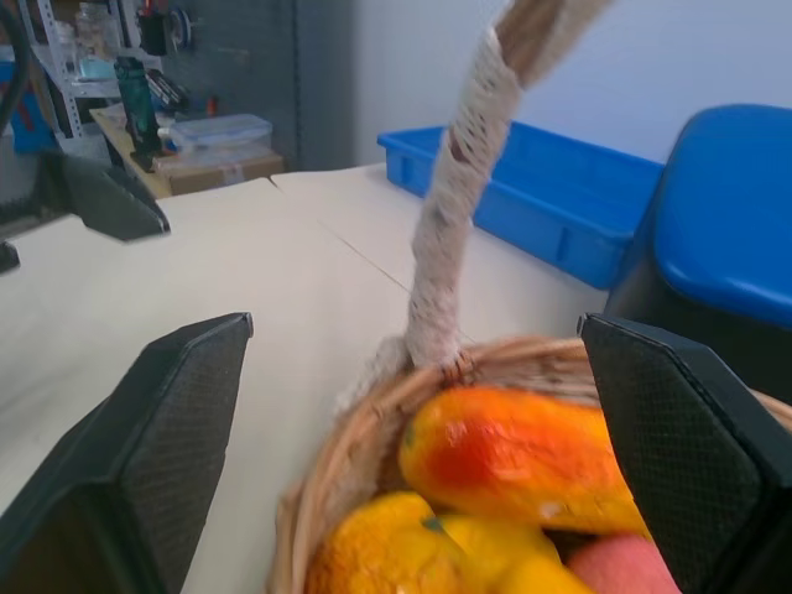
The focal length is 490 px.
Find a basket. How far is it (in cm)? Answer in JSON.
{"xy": [416, 364], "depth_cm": 19.8}
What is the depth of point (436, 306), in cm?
18.5
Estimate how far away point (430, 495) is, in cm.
18.2
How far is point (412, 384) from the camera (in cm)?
18.7
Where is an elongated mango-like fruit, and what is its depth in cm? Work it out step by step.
Pixel: (493, 452)
Edge pixels: (518, 521), (540, 395)
Size in the image = √((540 − 518)² + (521 − 395)²) = 128 px
Actual size ≈ 4.8 cm
Depth = focal length × actual size ÷ size in the image = 490 × 4.8 ÷ 128 = 18.4 cm
